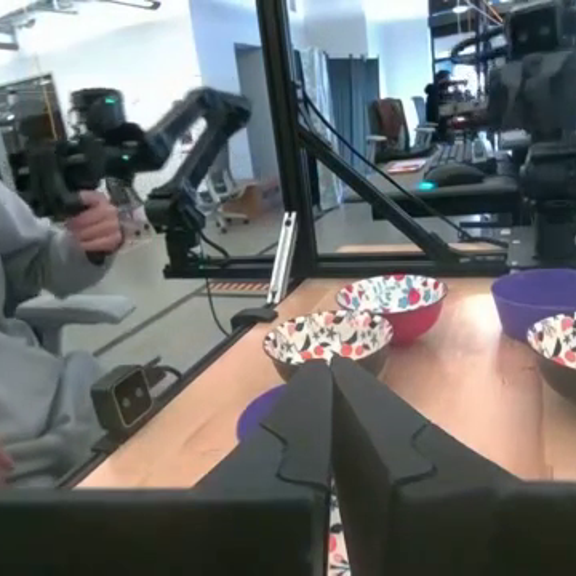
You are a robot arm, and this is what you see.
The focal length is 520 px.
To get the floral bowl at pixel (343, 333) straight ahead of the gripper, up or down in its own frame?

Move the gripper down.

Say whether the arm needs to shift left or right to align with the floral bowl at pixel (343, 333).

Easy: right.

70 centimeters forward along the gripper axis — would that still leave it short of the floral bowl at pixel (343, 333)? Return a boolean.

False

